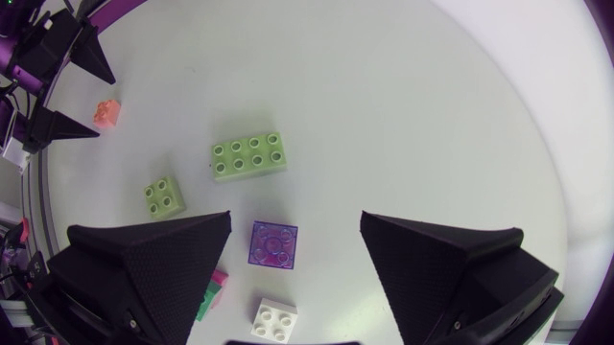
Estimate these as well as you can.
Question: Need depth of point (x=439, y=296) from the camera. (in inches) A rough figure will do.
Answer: It's roughly 2 inches from the lens.

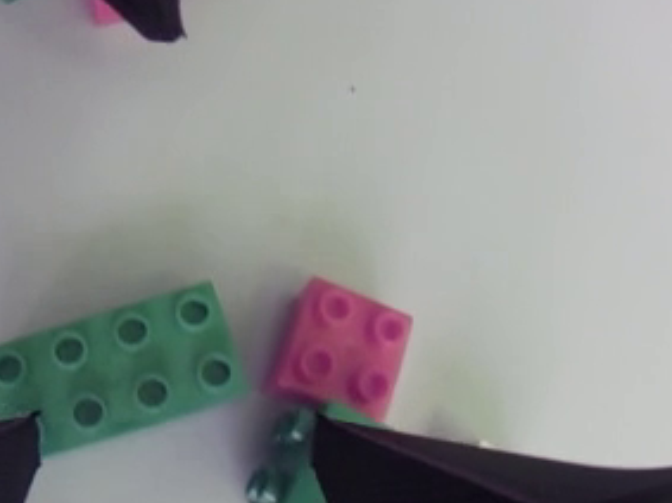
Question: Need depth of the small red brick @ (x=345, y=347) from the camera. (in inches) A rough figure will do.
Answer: It's roughly 6 inches from the lens.

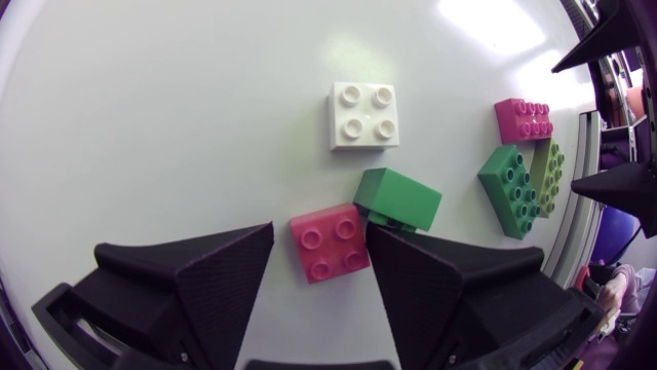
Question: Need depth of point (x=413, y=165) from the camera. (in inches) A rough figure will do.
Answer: It's roughly 5 inches from the lens.

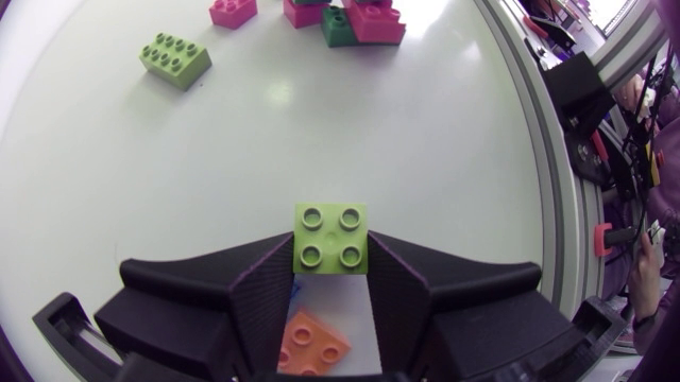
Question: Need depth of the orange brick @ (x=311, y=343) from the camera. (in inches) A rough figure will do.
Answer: It's roughly 4 inches from the lens.

